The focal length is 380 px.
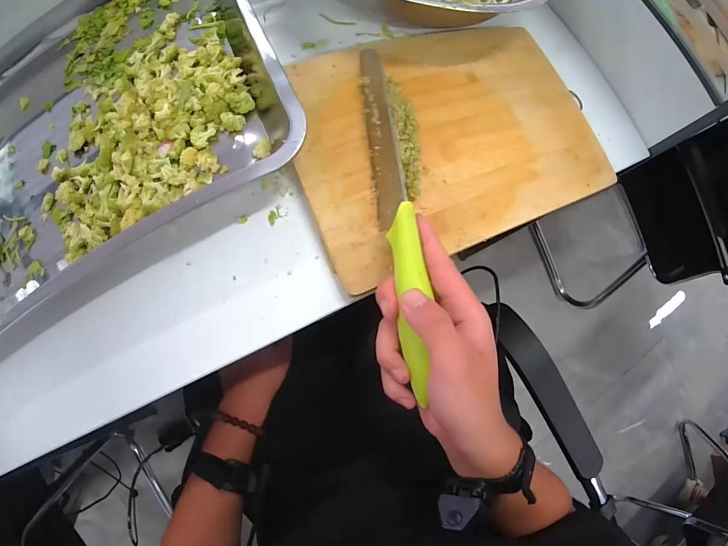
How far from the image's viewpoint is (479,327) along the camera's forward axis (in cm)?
22.4

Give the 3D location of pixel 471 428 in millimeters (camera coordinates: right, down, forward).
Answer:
(65, 96, 213)

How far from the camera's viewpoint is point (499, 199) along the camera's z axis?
31.2 centimetres

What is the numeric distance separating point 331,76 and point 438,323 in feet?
0.794

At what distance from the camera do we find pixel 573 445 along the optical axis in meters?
0.391

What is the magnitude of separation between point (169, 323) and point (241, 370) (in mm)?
159

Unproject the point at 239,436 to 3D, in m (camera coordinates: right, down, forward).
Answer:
(-0.135, 0.171, 0.361)

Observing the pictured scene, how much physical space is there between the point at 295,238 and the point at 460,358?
16.4 cm

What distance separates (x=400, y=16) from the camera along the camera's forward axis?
354mm

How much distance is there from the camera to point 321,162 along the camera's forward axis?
0.301 meters

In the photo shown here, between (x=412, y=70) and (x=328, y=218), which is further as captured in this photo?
(x=412, y=70)

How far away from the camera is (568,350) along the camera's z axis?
113.6cm

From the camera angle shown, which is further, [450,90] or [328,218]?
[450,90]

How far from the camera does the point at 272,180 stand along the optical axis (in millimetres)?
310

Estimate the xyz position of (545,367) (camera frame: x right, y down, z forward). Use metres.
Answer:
(0.215, 0.113, 0.408)

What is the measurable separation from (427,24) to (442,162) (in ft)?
0.631

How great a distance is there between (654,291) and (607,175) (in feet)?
4.049

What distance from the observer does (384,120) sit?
277 mm

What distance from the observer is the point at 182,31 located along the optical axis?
325 mm

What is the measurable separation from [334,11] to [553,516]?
0.573 meters
